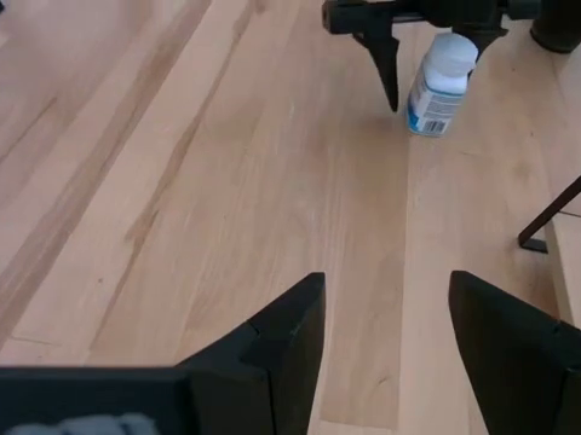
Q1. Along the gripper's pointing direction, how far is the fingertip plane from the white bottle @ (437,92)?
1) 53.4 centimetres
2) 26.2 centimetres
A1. 2

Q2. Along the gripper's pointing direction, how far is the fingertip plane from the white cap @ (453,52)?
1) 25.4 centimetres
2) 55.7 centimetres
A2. 1

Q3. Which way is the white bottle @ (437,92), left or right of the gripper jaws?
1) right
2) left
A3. 1

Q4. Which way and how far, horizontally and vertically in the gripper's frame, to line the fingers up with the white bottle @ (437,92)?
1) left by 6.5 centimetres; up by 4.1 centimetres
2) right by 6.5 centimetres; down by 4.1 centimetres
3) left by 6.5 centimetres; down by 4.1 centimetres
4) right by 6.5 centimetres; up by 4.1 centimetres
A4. 4

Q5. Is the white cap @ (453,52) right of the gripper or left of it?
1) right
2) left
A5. 1

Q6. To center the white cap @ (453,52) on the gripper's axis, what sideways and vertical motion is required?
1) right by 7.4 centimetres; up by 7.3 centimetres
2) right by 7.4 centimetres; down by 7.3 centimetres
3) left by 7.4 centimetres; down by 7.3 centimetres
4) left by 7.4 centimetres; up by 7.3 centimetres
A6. 1

